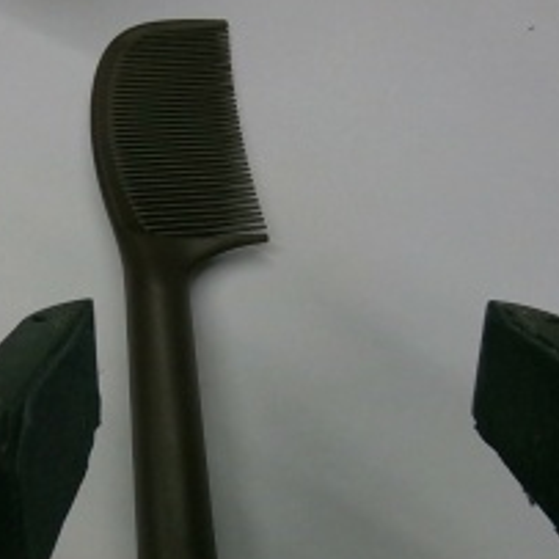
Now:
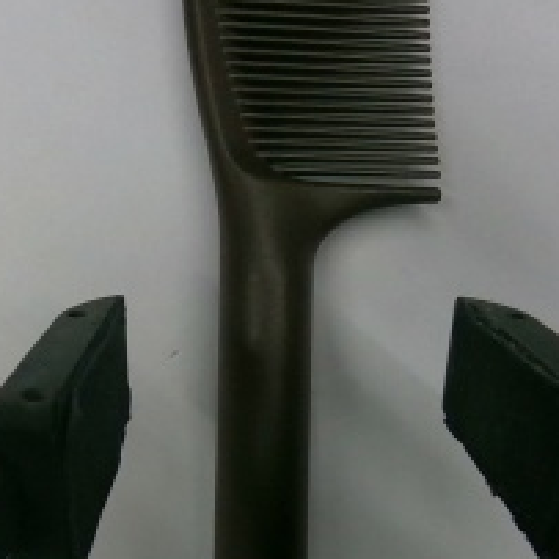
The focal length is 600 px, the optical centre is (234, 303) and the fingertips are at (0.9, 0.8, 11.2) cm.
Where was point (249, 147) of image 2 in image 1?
[133, 211]
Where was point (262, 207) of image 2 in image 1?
[148, 253]
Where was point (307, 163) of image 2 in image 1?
[174, 220]
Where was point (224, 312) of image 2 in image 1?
[131, 340]
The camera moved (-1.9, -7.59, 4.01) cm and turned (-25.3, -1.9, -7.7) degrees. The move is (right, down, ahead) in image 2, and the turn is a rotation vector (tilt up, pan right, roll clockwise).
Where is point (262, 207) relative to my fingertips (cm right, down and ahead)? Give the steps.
In image 1: (148, 253)
Lens distortion: small
With the camera's turn undone = (148, 253) rotated by (25.3, 1.9, 7.7) degrees = (185, -55)
Shift in y = -55 - 207 = -262 px
Pixels from centre = -55 - 303 = -358 px
Depth = (focal length * move down - pixels from centre * move ahead) / shift = (600 * (-7.59) - (-358) * 4.01) / (-262) = (-4554 - (-1435.58)) / (-262) = -3118.42 / (-262) = 11.9 cm
Right of the camera = (x - centre x) * depth / focal length = (262 - 234) * 11.9 / 600 = 0.6 cm
Down from the camera = (y - centre y) * depth / focal length = (207 - 303) * 11.9 / 600 = -1.9 cm
From the fingertips = (right, down, depth) - fingertips = (0.6, -1.9, 11.9) - (0.9, 0.8, 11.2) = (-0.3, -2.7, 0.7) cm
Is that point where the fingertips would close? no
